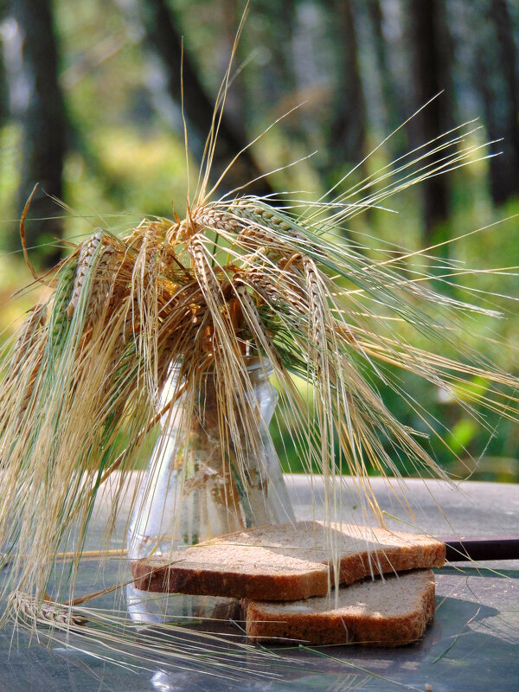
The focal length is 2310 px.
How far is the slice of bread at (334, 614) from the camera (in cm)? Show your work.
Endpoints: (246, 635), (435, 600)
True size ≈ 8.2 cm
Size in pixels = √((435 - 246)² + (635 - 600)²) = 192 px
Depth = focal length · true size / size in pixels = 2310 · 8.2 / 192 = 98.7 cm
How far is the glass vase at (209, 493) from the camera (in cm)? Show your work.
Endpoints: (209, 374), (209, 618)
True size ≈ 11.2 cm
Size in pixels = 618 - 374 = 244 px
Depth = focal length · true size / size in pixels = 2310 · 11.2 / 244 = 106.0 cm
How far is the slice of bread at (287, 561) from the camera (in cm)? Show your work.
Endpoints: (135, 587), (437, 539)
True size ≈ 13.6 cm
Size in pixels = √((437 - 135)² + (587 - 539)²) = 306 px
Depth = focal length · true size / size in pixels = 2310 · 13.6 / 306 = 102.7 cm
